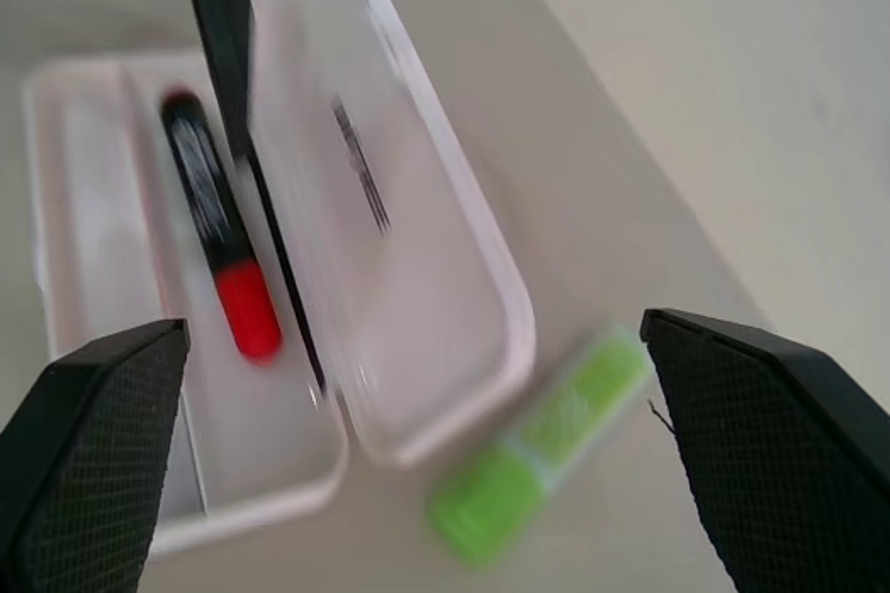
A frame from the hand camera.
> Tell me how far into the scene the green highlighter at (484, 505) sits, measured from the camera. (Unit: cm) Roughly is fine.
Its depth is about 21 centimetres.
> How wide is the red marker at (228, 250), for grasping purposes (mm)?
Approximately 16 millimetres.
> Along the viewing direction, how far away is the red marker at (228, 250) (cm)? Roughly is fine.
The camera is 25 centimetres from the red marker at (228, 250).
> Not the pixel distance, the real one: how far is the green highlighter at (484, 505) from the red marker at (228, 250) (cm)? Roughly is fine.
approx 13 centimetres
